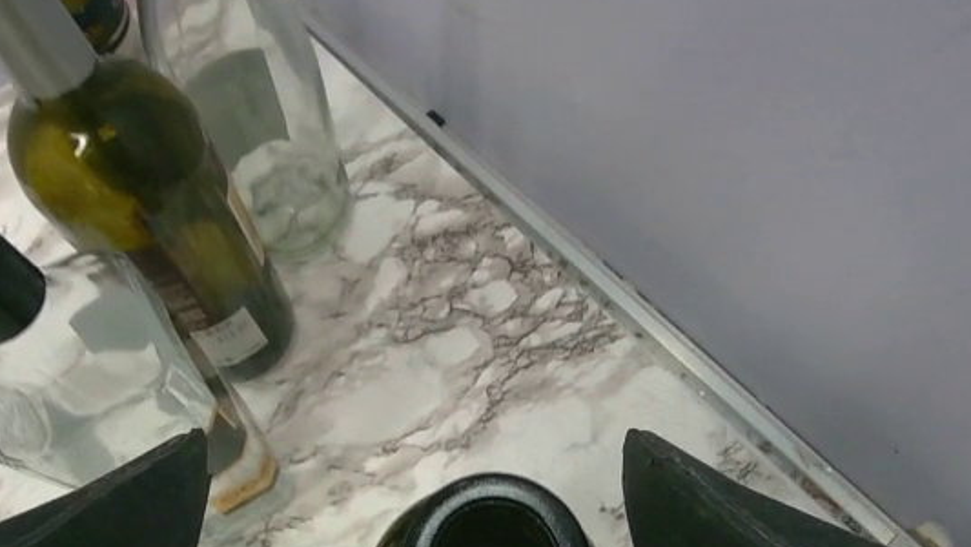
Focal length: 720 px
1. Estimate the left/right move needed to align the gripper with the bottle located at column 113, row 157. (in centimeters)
left 11.4
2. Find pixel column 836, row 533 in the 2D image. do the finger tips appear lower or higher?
higher
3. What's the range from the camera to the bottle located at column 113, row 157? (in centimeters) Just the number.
26.2
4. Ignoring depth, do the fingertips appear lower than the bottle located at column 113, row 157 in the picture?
yes
